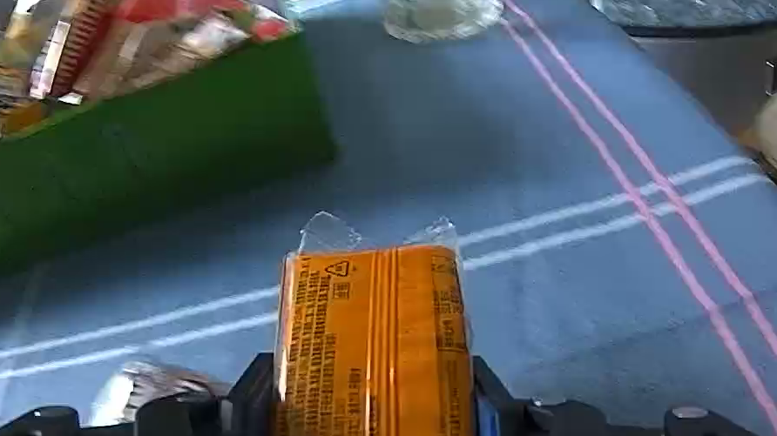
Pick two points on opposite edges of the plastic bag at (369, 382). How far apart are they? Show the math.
True span ≈ 3.5 cm
Edge pixels: (276, 377), (472, 389)
Apparent span = √((472 − 276)² + (389 − 377)²) = 196 px
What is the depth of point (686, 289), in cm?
19.8
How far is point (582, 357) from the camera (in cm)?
19.0
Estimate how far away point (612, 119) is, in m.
0.280
